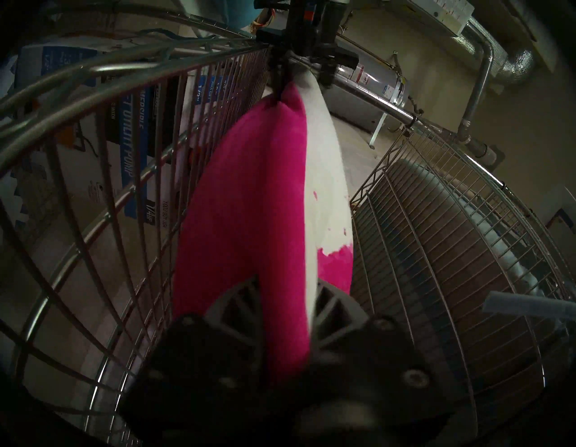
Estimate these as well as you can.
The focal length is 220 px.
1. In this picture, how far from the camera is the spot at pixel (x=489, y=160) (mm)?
1885 mm, roughly.
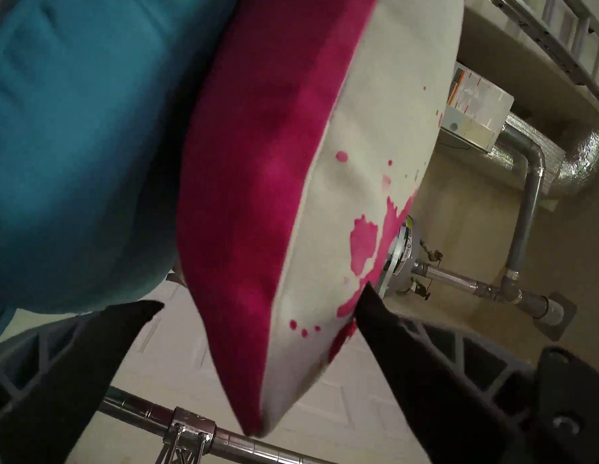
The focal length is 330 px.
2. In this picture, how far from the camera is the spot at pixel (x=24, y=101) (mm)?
93 mm, roughly.
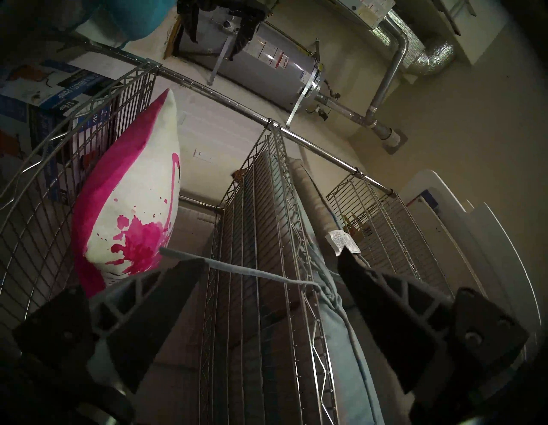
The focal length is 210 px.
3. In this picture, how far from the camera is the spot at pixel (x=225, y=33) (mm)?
1589 mm, roughly.
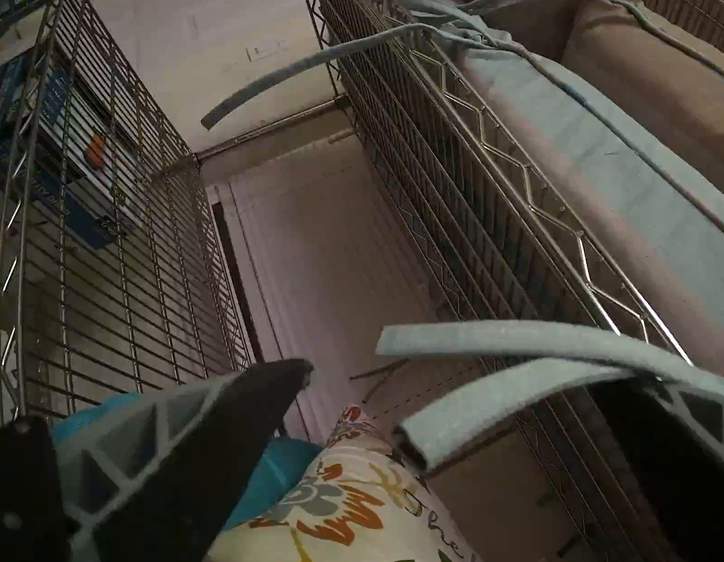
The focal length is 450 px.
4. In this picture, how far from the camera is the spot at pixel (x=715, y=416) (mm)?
66 mm, roughly.
